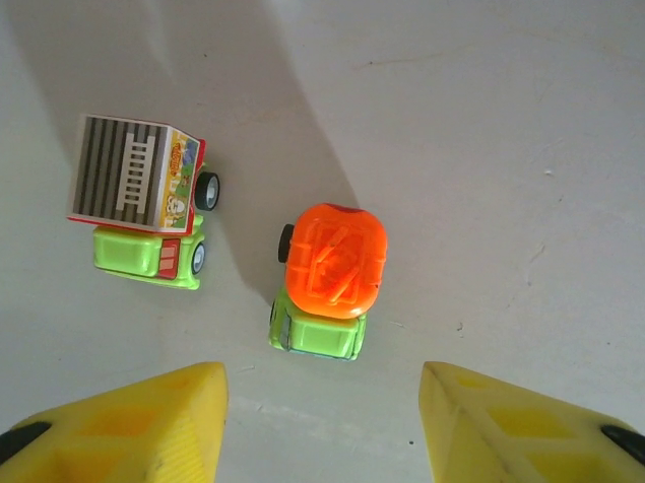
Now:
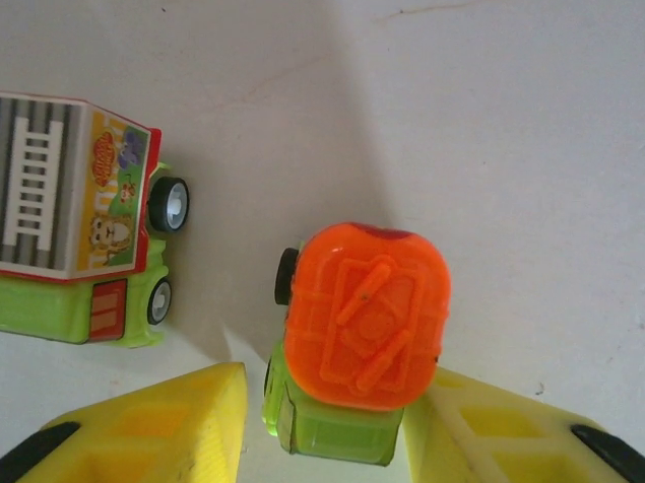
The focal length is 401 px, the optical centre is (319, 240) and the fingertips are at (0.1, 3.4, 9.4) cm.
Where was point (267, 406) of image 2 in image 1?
[272, 329]
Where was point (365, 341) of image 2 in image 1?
[333, 272]
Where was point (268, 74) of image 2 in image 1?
[276, 103]
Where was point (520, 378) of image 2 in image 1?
[445, 318]
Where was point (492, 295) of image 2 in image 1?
[427, 260]
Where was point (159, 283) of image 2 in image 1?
[199, 245]
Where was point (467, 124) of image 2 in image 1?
[414, 141]
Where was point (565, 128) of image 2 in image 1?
[481, 146]
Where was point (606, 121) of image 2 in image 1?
[509, 143]
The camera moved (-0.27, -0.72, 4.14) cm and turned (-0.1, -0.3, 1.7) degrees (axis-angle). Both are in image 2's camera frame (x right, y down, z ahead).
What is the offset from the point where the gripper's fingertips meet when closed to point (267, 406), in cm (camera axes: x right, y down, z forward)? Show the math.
Same point in image 1: (272, 329)
Lens distortion: small
Without the rotation = (272, 329) rotated by (0.1, 0.3, -1.7) degrees = (277, 330)
Shift in y = 330 - 406 = -76 px
Pixels from centre = 330 - 240 = 90 px
Depth = (focal length * move down - pixels from centre * move ahead) / shift = (401 * (-0.72) - 90 * 4.14) / (-76) = (-288.72 - 372.6) / (-76) = -661.32 / (-76) = 8.7 cm
Right of the camera = (x - centre x) * depth / focal length = (267 - 319) * 8.7 / 401 = -1.1 cm
Down from the camera = (y - centre y) * depth / focal length = (406 - 240) * 8.7 / 401 = 3.6 cm
Offset = (right, down, depth) - fingertips = (-1.1, 3.6, 8.7) - (0.1, 3.4, 9.4) = (-1.2, 0.2, -0.7) cm
Between the fingers? yes
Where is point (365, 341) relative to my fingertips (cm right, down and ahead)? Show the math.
Same point in image 1: (333, 272)
Lens distortion: small
Without the rotation = (333, 272) rotated by (0.1, 0.3, -1.7) degrees = (336, 271)
Shift in y = 271 - 341 = -70 px
Pixels from centre = 271 - 240 = 31 px
Depth = (focal length * move down - pixels from centre * move ahead) / shift = (401 * (-0.72) - 31 * 4.14) / (-70) = (-288.72 - 128.34) / (-70) = -417.06 / (-70) = 6.0 cm
Right of the camera = (x - centre x) * depth / focal length = (365 - 319) * 6.0 / 401 = 0.7 cm
Down from the camera = (y - centre y) * depth / focal length = (341 - 240) * 6.0 / 401 = 1.5 cm
Offset = (right, down, depth) - fingertips = (0.7, 1.5, 6.0) - (0.1, 3.4, 9.4) = (0.6, -1.9, -3.4) cm
Between the fingers? no
